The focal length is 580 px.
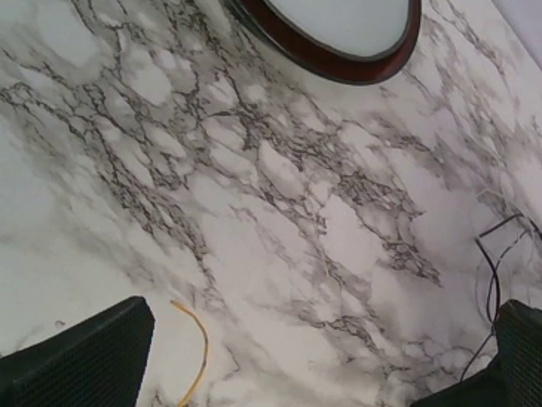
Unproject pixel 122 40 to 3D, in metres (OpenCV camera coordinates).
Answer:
(-0.073, -0.080, 0.302)

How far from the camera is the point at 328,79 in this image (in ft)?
1.166

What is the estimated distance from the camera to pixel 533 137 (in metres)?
0.576

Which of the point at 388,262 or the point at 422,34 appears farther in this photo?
the point at 422,34

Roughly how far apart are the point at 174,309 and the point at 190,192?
61 mm

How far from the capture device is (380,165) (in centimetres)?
41.0

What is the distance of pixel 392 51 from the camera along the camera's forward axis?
0.404 metres

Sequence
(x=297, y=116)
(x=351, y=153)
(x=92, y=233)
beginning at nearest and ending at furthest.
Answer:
(x=92, y=233) < (x=297, y=116) < (x=351, y=153)

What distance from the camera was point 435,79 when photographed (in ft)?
1.572

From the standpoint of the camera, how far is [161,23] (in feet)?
1.045

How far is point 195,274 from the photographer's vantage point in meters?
0.299

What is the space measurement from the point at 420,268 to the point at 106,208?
0.235 m

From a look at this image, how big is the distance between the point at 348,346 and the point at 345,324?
0.014 metres

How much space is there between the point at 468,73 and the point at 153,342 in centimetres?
38.1

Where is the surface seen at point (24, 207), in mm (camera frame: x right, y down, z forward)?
(-103, 2, 255)

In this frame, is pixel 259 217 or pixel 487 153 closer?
pixel 259 217

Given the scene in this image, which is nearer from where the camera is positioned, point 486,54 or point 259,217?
point 259,217

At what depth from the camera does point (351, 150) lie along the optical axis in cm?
39.2

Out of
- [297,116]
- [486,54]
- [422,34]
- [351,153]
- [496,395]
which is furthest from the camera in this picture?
[486,54]

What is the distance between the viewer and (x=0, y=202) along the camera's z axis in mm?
250

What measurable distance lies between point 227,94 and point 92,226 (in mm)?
113

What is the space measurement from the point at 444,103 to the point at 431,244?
0.128m

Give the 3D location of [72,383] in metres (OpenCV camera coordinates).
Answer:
(-0.036, 0.033, 0.107)
